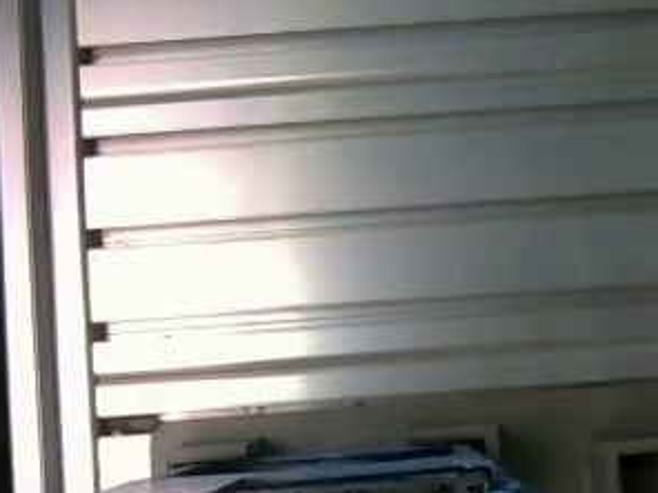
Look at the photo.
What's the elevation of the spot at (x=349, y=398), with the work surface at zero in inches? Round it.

It's 0 in up.

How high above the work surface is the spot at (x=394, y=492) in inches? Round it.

It's 6 in up.

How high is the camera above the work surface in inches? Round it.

The camera is at 15 in.

